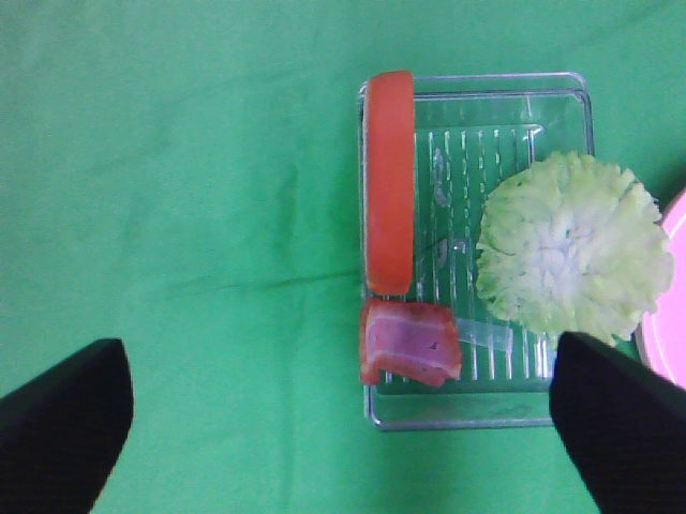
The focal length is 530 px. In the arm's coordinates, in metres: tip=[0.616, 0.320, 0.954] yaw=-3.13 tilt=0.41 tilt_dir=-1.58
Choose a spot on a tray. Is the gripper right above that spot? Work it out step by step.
Tray: pixel (482, 125)
Where the gripper would land: (330, 296)
Offset right in the image ≈ 0.099 m
Offset up in the image ≈ 0.114 m
Image right, in the arm's axes = (cos(yaw), sin(yaw)) = (cos(-3.13), sin(-3.13)) = (-1.000, -0.012)
Image up, in the arm's axes = (-sin(yaw), cos(yaw)) = (0.012, -1.000)
Move = offset right × image right + offset up × image up = 0.099 × (-1.000, -0.012) + 0.114 × (0.012, -1.000) = (-0.098, -0.115) m
Target = tip + move = (0.616, 0.320) + (-0.098, -0.115) = (0.518, 0.205) m
Length of the move = √((-0.098)² + (-0.115)²) = 0.151 m
Lined up (within 0.02 m)? 0.151 ≥ 0.02, so no
